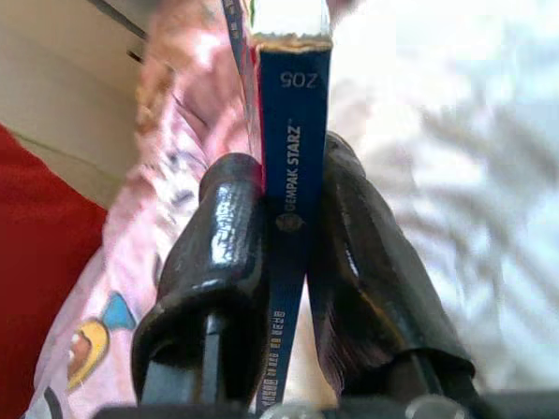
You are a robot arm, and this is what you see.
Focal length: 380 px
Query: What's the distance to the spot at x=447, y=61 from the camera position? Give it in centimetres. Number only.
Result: 28.7
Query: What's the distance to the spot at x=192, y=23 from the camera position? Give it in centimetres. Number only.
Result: 85.2
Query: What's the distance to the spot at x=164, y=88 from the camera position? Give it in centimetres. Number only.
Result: 82.2
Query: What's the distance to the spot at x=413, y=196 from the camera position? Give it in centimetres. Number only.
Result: 26.0
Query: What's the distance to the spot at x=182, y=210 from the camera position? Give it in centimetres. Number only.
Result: 38.5
